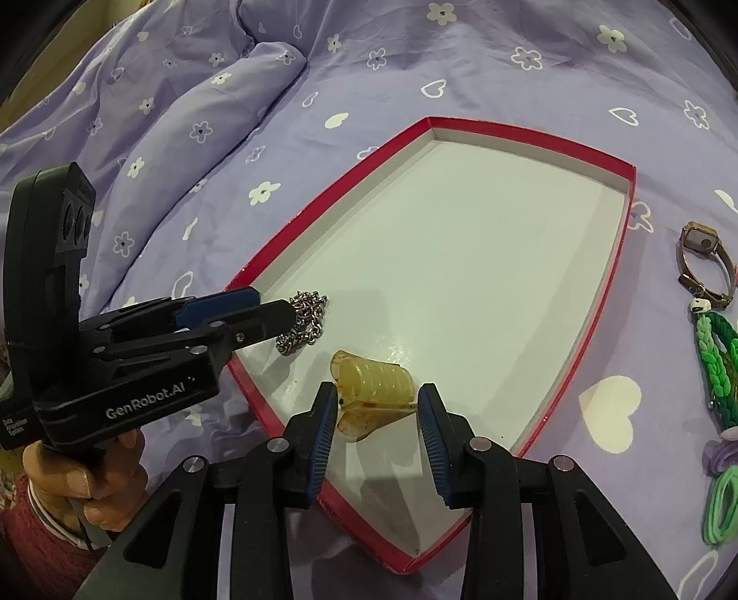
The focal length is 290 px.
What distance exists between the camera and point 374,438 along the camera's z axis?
0.130 m

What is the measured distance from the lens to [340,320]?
179mm

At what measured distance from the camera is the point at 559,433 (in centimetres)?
9.7

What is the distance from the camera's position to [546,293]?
0.139 m

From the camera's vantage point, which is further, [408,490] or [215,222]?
[215,222]

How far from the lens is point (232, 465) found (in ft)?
0.230

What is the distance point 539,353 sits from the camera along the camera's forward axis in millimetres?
123

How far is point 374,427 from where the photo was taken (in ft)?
0.418

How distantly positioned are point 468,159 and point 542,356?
19.1 centimetres

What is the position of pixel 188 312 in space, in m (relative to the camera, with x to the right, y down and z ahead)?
(-0.109, 0.006, 0.150)

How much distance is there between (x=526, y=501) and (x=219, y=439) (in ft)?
0.614

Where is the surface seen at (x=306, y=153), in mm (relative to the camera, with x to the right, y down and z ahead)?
(-79, -187, 328)

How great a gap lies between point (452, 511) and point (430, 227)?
0.574 ft

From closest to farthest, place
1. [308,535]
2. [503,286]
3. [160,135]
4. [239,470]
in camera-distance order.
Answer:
[239,470], [308,535], [503,286], [160,135]

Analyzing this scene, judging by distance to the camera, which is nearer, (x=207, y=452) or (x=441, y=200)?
(x=207, y=452)

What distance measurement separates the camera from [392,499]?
0.109 m

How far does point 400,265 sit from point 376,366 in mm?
85
